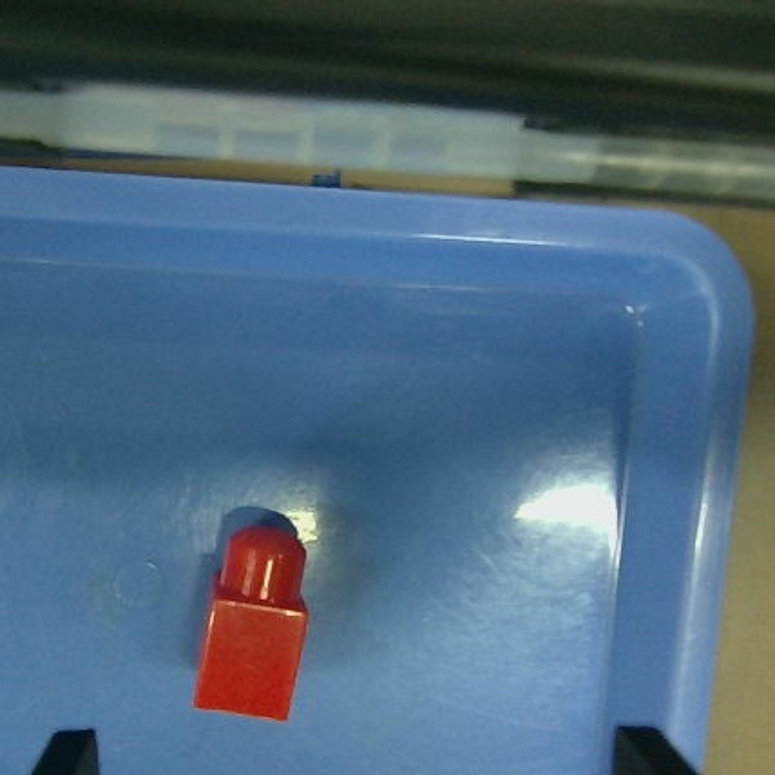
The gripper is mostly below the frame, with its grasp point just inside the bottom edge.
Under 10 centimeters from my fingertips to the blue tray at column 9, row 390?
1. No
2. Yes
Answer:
1
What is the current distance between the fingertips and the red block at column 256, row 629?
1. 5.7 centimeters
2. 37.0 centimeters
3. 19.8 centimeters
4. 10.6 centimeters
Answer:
4
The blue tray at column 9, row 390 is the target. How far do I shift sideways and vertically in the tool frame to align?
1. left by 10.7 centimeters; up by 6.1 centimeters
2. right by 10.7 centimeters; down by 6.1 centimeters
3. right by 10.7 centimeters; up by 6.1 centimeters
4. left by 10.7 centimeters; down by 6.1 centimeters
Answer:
1
